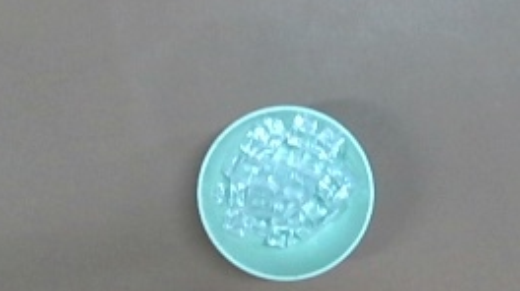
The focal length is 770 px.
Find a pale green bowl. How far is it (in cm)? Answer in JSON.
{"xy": [294, 262], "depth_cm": 60.6}
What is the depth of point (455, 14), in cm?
62.2
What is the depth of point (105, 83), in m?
0.616
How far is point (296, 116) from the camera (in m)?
0.590
